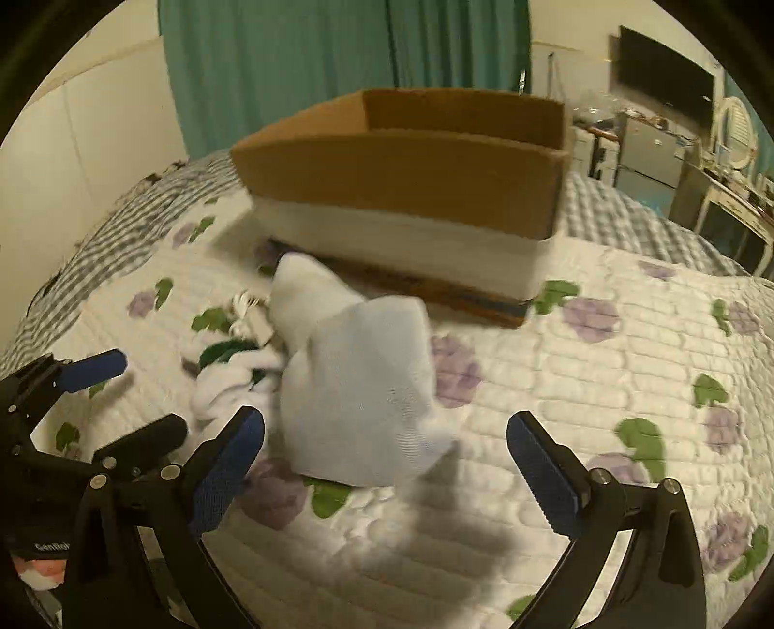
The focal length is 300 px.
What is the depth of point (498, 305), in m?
0.16
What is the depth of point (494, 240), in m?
0.13
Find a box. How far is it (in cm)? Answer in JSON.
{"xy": [401, 184], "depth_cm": 12.6}
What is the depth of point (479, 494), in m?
0.11
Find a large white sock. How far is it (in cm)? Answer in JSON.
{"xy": [359, 386], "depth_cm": 10.1}
